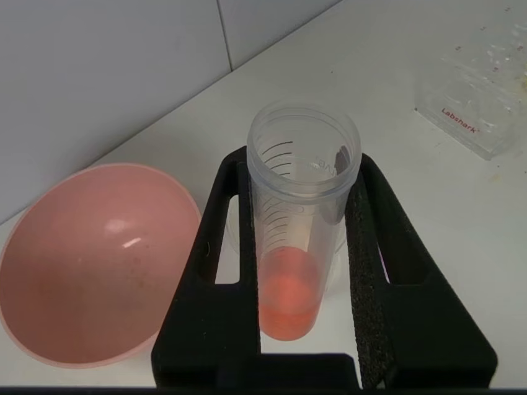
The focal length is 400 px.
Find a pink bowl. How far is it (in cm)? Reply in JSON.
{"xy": [101, 240], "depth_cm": 35.3}
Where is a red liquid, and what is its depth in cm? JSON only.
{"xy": [288, 272], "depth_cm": 13.0}
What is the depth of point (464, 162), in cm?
37.9
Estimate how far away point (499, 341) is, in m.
0.302
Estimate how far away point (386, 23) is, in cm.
47.7
